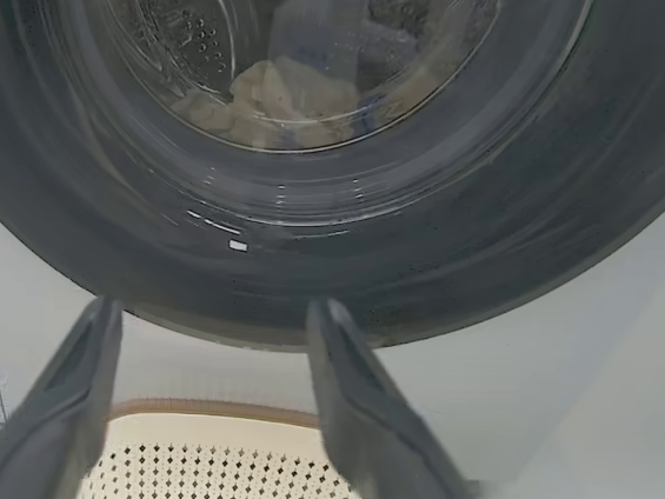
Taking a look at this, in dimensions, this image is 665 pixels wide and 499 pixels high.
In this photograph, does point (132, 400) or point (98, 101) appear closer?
point (98, 101)

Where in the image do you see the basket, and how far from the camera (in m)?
[215, 426], 0.493 m

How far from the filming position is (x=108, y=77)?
35.3 cm

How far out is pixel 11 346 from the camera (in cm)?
46.6

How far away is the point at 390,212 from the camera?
41.3cm

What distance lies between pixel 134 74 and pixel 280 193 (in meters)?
0.133

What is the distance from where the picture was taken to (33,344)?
1.526 ft

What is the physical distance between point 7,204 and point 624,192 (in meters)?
0.380

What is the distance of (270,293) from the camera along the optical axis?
1.354 ft

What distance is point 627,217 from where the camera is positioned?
379 millimetres

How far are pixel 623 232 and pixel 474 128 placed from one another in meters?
0.107

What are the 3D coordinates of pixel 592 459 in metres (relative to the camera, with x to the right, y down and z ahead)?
(0.293, 0.241, 0.732)

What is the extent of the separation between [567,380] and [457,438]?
114mm

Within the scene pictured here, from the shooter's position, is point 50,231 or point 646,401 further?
point 646,401

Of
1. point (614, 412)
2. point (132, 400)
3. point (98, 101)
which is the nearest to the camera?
point (98, 101)

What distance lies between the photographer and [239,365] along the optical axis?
0.497 m

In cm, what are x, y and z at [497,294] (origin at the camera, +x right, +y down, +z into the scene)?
(10.7, 3.0, 41.1)

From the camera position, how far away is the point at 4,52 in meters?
0.305
